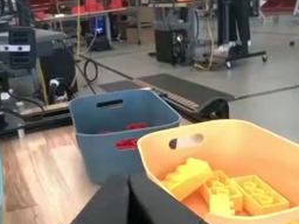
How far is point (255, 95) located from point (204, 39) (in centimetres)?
167.0

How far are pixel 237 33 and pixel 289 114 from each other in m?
2.10

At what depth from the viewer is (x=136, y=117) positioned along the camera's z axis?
0.67m

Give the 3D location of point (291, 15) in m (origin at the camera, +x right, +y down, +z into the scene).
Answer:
(1.917, -1.322, 5.639)

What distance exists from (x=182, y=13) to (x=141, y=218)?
5183 millimetres

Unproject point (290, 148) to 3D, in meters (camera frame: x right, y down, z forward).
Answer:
(0.150, 0.041, 0.440)

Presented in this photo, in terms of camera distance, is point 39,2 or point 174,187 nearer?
point 174,187

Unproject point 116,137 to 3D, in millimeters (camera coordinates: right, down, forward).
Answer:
(-43, 31, 474)

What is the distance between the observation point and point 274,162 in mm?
456

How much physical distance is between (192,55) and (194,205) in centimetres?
463.4

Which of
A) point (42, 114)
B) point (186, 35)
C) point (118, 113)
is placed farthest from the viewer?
point (186, 35)

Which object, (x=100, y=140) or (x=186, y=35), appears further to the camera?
(x=186, y=35)

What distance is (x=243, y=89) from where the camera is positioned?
3829mm

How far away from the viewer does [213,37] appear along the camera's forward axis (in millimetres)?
4933

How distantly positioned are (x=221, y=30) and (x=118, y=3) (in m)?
1.31

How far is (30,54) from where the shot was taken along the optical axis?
574mm

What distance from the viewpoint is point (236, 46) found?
16.200ft

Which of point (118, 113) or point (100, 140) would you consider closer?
point (100, 140)

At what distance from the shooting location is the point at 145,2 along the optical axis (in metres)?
4.96

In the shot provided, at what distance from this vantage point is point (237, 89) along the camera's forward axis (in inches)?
149.61

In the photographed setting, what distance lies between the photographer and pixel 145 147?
45.0 centimetres

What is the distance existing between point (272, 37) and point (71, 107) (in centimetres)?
551.7

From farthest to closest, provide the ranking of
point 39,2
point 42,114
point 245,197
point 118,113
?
point 39,2 → point 42,114 → point 118,113 → point 245,197
